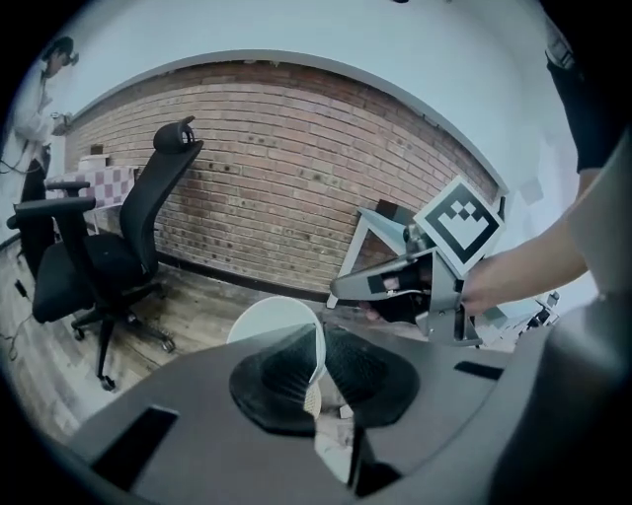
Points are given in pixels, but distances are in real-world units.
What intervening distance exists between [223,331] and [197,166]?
3.130 feet

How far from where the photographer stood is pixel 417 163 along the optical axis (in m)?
0.722

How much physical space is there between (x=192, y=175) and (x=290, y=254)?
794 mm

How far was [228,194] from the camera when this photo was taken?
2.451 feet

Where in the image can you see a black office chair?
(110, 255)

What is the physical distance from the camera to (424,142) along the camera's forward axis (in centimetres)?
66.4

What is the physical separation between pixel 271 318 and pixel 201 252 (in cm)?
109.8

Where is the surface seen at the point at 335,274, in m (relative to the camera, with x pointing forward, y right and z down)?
(1.020, 0.117, 0.172)

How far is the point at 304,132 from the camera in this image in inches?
25.25

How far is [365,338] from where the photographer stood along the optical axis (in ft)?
0.240

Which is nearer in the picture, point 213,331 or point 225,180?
point 213,331

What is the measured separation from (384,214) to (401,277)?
68.3 cm

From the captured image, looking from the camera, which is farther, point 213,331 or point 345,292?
point 213,331

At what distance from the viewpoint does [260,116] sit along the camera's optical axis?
1.917ft

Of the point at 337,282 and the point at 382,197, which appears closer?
the point at 337,282

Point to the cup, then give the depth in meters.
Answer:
(269, 321), 0.112 meters

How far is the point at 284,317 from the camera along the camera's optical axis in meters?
0.112

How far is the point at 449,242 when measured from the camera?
0.314ft

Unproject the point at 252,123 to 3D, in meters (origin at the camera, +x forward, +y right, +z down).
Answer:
(0.596, -0.344, -0.659)
